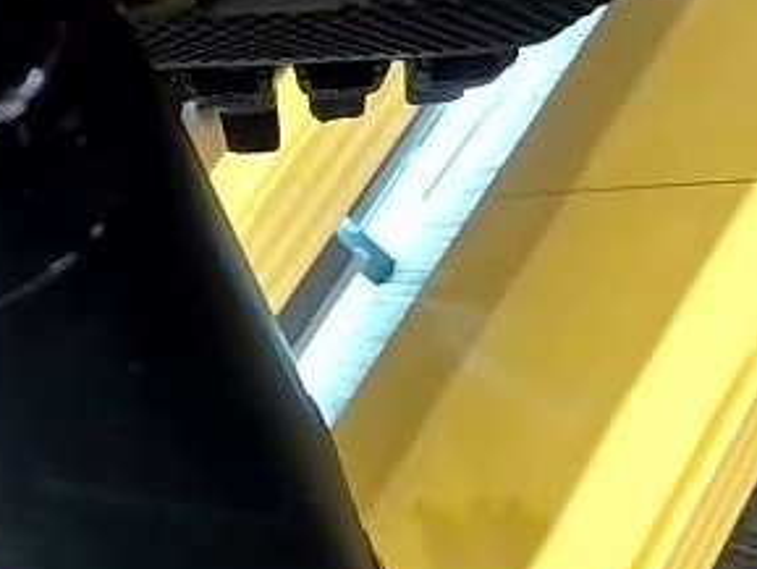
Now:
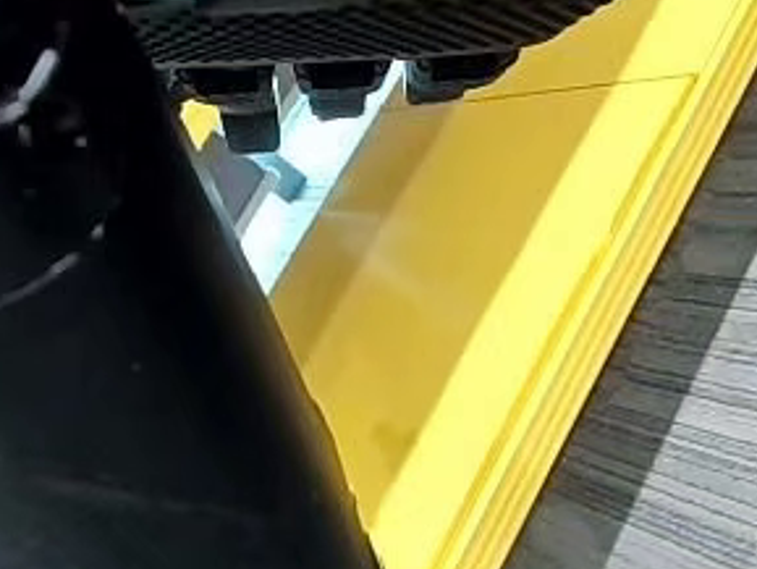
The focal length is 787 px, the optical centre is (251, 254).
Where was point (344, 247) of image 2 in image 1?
[443, 339]
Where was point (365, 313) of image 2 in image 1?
[469, 410]
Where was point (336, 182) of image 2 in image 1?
[435, 269]
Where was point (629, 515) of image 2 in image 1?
out of view
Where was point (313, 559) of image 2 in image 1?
on the gripper
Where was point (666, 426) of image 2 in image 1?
out of view
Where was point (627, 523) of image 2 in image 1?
out of view
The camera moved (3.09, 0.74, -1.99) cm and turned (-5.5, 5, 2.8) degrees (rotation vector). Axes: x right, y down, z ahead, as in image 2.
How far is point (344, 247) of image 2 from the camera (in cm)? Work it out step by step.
Same point in image 1: (443, 339)
Lens distortion: small
Corrected for the turn = (443, 339) rotated by (5.5, -5, -2.8) degrees = (373, 255)
Parallax in x = 373 - 344 = 29 px
Pixels from centre = 373 - 251 = 122 px
Depth = (focal length * move right - pixels from centre * move ahead) / parallax = (787 * 3.09 - 122 * (-1.99)) / 29 = (2431.83 - (-242.78)) / 29 = 2674.61 / 29 = 92.2 cm
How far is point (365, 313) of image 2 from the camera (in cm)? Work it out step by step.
Same point in image 1: (469, 410)
Lens distortion: small
Corrected for the turn = (469, 410) rotated by (5.5, -5, -2.8) degrees = (399, 322)
Parallax in x = 399 - 365 = 34 px
Pixels from centre = 399 - 251 = 148 px
Depth = (focal length * move right - pixels from centre * move ahead) / parallax = (787 * 3.09 - 148 * (-1.99)) / 34 = (2431.83 - (-294.52)) / 34 = 2726.35 / 34 = 80.2 cm
